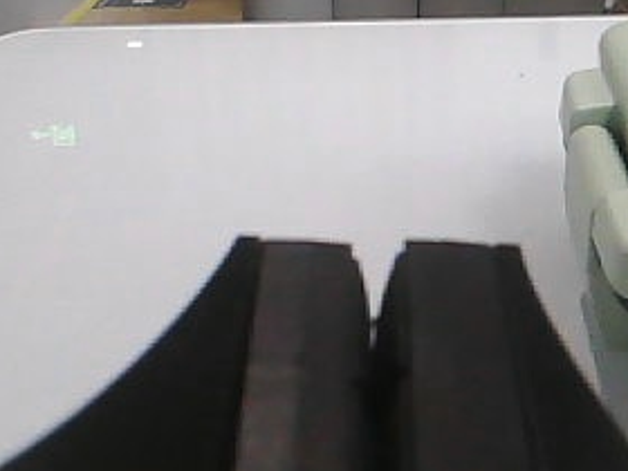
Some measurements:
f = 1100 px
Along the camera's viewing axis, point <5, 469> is 3.1 inches out.
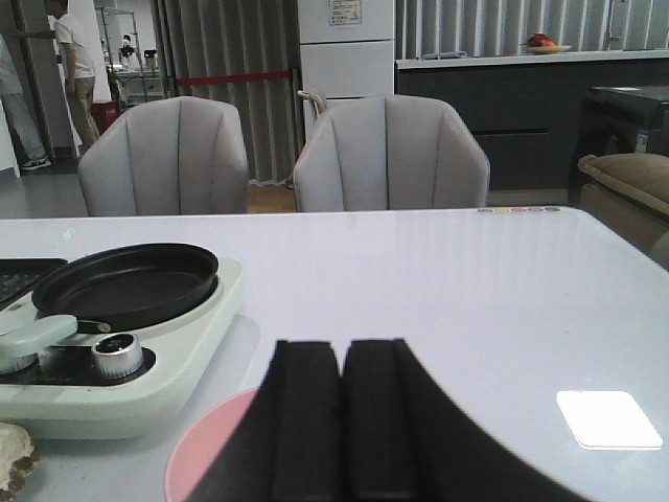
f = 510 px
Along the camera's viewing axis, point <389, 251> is 28.5 inches out.
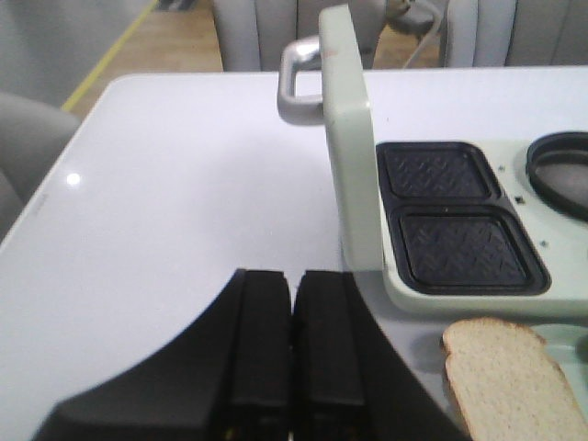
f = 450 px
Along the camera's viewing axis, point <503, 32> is 45.2 inches out.
